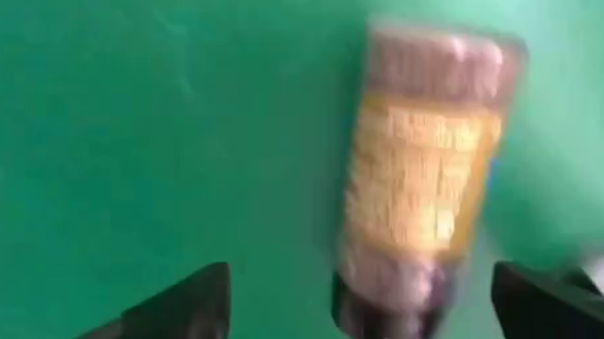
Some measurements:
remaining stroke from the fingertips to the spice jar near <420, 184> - 2.4 cm.
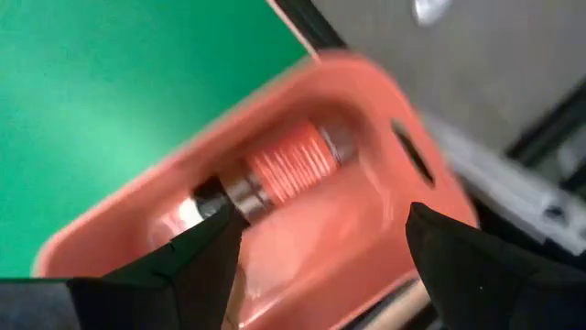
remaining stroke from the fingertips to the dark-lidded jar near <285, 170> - 8.2 cm.
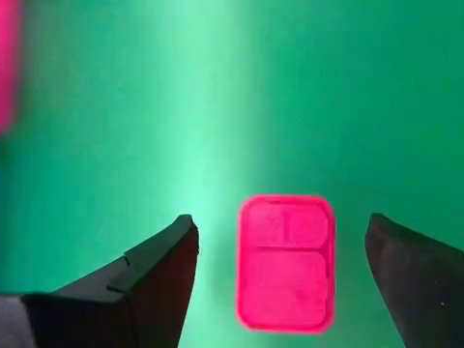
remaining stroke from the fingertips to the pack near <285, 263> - 3.2 cm.
